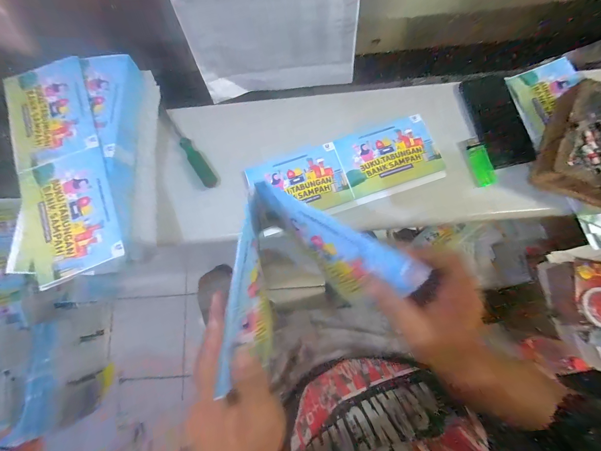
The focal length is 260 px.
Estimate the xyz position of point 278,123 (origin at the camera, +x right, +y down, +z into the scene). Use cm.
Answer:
(-5.0, -23.4, 60.1)

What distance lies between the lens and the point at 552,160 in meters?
0.40

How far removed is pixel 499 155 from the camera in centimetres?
47.2

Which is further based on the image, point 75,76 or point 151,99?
point 151,99

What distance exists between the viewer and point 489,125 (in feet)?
1.60

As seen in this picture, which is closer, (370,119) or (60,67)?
(60,67)

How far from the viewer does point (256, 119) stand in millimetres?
588

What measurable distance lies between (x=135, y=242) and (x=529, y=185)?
634 mm

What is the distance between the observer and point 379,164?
420mm

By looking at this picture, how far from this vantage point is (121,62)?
37.4cm

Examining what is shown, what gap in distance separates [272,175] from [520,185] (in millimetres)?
421

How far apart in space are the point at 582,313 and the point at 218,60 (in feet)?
3.37

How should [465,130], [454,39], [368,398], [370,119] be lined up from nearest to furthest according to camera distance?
[368,398]
[465,130]
[370,119]
[454,39]

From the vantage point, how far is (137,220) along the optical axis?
1.297ft

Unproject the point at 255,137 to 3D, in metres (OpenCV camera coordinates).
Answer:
(-0.103, -0.203, 0.606)

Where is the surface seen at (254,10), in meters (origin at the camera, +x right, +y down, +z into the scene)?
(-0.074, -0.351, 0.428)

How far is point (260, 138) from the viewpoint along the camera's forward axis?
610 mm

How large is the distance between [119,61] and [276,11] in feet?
0.83

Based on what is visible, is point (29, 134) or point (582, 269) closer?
point (29, 134)

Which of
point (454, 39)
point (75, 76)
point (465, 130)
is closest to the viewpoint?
point (75, 76)

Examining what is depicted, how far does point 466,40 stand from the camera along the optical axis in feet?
2.08

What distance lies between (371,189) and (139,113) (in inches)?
15.10

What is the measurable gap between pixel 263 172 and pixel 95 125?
0.768 ft
